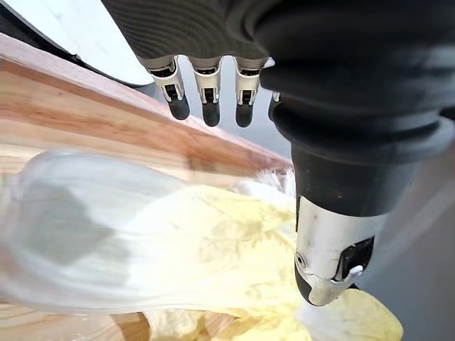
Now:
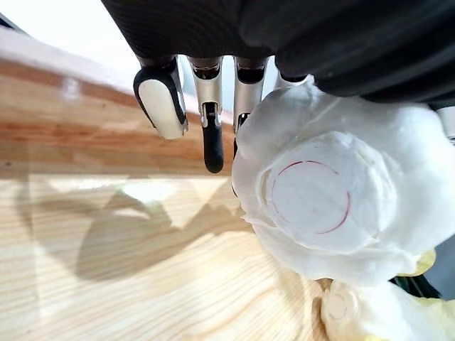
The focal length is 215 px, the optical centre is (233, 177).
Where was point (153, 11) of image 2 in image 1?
on the gripper
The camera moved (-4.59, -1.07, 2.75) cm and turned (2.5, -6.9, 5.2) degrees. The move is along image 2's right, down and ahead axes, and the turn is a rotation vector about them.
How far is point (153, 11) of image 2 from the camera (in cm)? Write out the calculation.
In image 1: it moves with the camera, so can't triangulate
Depth by eye ≈ 5.7 cm
